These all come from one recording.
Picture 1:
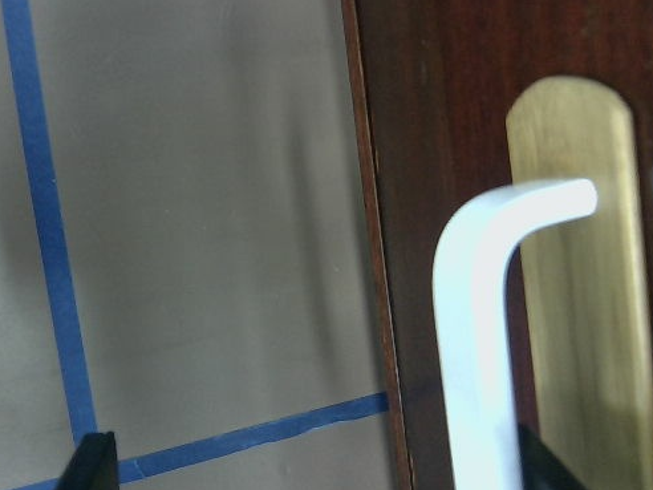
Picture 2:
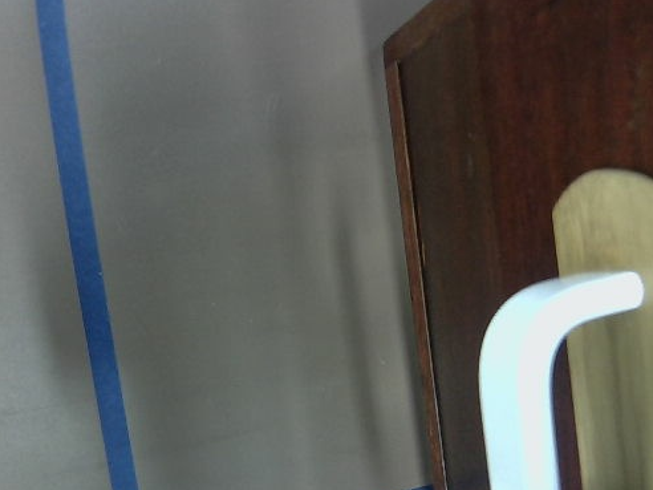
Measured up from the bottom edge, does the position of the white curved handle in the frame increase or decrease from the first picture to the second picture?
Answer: Decrease
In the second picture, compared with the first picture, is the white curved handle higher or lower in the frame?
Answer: Lower
